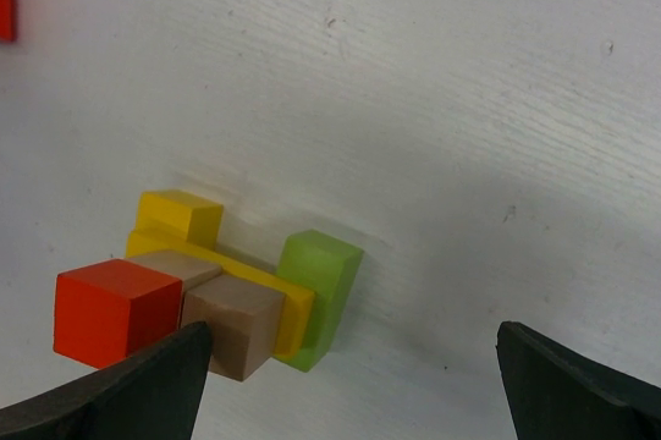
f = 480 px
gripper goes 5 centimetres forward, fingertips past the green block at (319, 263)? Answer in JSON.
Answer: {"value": true}
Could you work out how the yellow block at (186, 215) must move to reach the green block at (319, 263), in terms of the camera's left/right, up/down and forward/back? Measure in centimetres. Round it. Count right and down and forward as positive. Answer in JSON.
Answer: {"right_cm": 5, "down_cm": 2, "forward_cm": -1}
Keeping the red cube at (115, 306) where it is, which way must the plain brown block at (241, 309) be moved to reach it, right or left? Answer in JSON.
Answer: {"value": "left"}
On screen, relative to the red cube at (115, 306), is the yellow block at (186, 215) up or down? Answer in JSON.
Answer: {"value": "up"}
